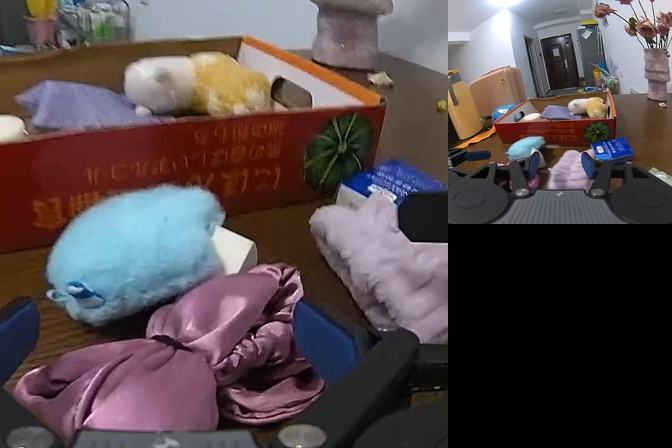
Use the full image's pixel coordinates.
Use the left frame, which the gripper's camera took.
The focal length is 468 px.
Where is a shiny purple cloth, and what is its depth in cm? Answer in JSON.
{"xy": [171, 366], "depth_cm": 14.1}
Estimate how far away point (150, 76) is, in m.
0.40
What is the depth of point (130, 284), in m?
0.19
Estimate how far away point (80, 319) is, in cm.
19.6
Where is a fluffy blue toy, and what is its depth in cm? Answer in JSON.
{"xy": [133, 253], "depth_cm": 19.4}
